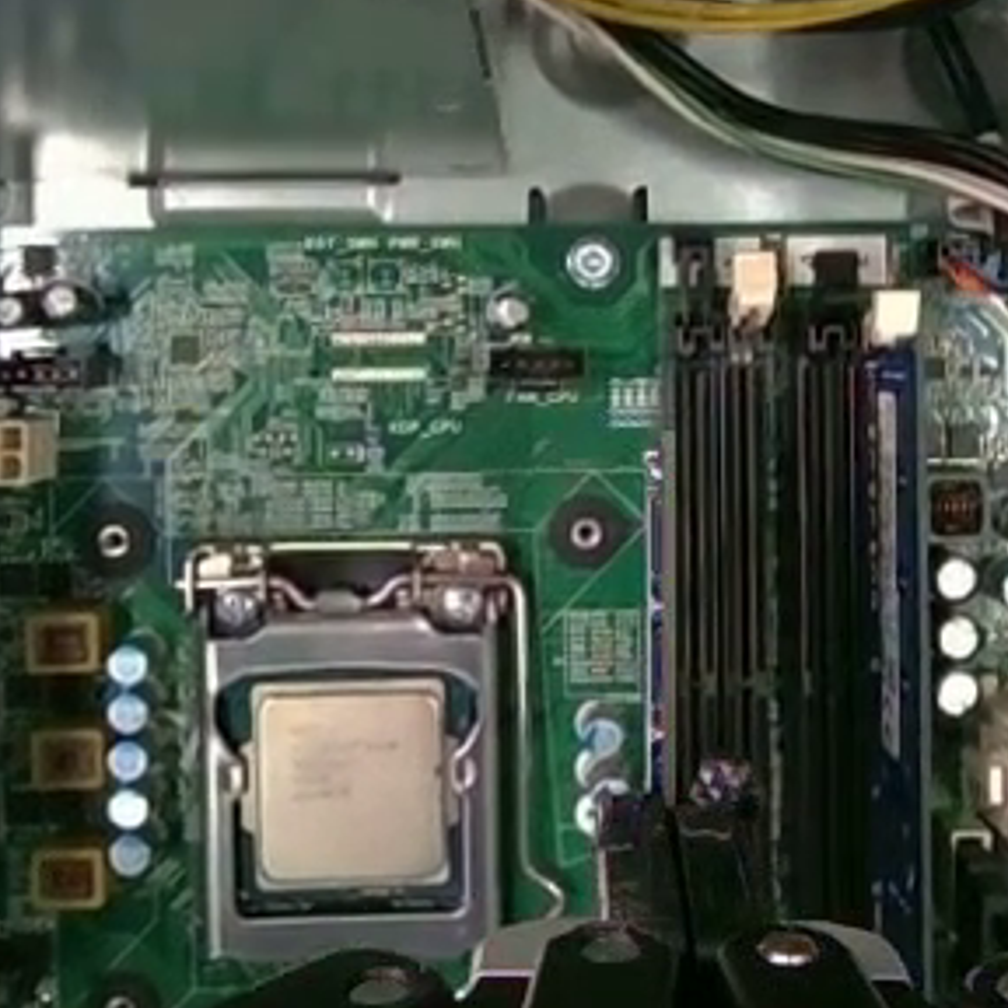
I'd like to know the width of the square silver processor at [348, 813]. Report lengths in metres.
0.030 metres
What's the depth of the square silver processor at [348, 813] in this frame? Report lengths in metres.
0.215 metres
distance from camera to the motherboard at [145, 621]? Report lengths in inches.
8.6 inches
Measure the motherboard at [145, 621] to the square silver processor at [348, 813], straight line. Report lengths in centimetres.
4.4 centimetres
